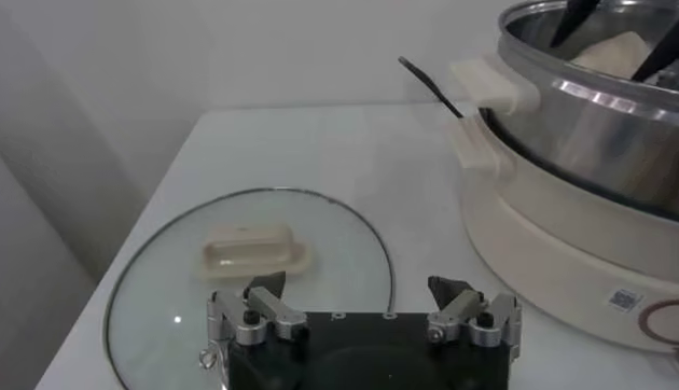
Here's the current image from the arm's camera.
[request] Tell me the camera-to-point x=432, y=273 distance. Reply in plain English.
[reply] The estimated depth of point x=432, y=273 from the camera is 36.3 centimetres.
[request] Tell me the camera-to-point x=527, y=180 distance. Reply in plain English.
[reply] The estimated depth of point x=527, y=180 from the camera is 27.6 centimetres.
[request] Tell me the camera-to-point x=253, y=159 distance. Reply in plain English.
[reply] The estimated depth of point x=253, y=159 from the camera is 52.7 centimetres.
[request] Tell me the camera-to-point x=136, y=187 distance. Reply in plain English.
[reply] The estimated depth of point x=136, y=187 from the camera is 74.5 centimetres.
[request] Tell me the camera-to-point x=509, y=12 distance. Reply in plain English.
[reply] The estimated depth of point x=509, y=12 from the camera is 32.2 centimetres.
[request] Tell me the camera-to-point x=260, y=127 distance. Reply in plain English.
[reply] The estimated depth of point x=260, y=127 from the camera is 60.0 centimetres.
